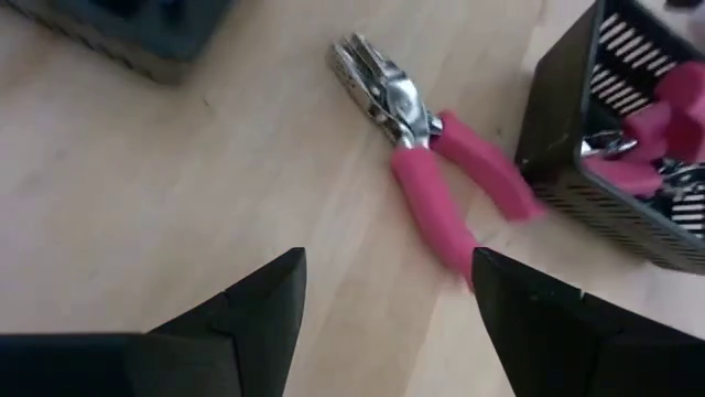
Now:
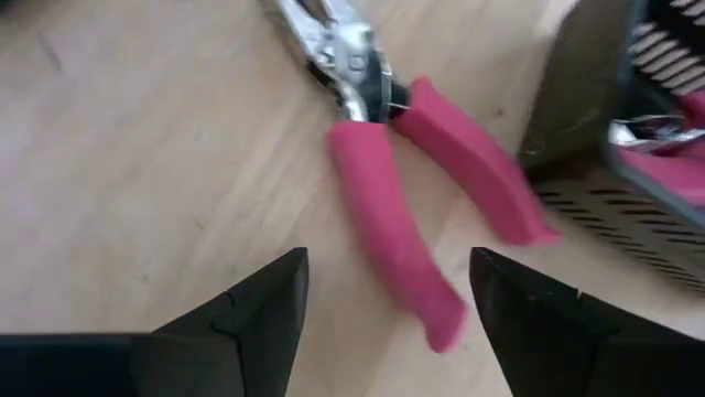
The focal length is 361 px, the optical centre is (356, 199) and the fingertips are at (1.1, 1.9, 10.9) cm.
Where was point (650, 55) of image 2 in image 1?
[600, 85]
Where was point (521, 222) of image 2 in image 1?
[520, 206]
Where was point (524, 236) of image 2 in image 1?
[522, 215]
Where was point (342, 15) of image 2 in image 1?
[389, 73]
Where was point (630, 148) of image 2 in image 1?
[589, 157]
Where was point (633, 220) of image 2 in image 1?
[595, 204]
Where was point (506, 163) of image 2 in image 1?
[508, 168]
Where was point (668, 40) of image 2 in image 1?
[611, 75]
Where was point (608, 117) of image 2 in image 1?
[576, 138]
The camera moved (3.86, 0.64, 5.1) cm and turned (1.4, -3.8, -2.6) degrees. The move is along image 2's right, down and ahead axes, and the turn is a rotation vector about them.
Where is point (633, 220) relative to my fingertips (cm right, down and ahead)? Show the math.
Match in image 1: (595, 204)
Lens distortion: small
Without the rotation = (595, 204) rotated by (-1.4, 3.8, 2.6) degrees = (631, 225)
Shift in y = 225 - 220 = 5 px, too small to triangulate
Depth by eye: about 11.8 cm
Right of the camera = (x - centre x) * depth / focal length = (633 - 356) * 11.8 / 361 = 9.1 cm
Down from the camera = (y - centre y) * depth / focal length = (220 - 199) * 11.8 / 361 = 0.7 cm
Offset = (right, down, depth) - fingertips = (9.1, 0.7, 11.8) - (1.1, 1.9, 10.9) = (8.0, -1.2, 0.9) cm
Would the fingertips close on that exact spot? no
